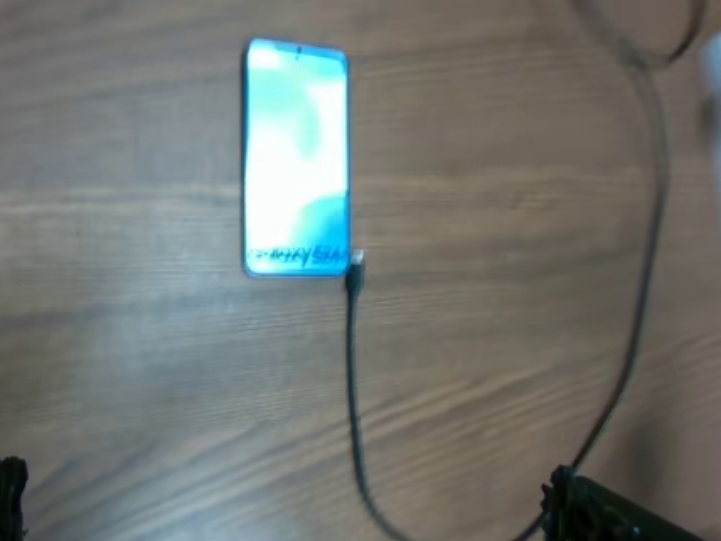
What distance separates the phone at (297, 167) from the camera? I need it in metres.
about 0.376m
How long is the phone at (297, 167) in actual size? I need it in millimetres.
about 160mm
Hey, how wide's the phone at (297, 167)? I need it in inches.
about 2.9in
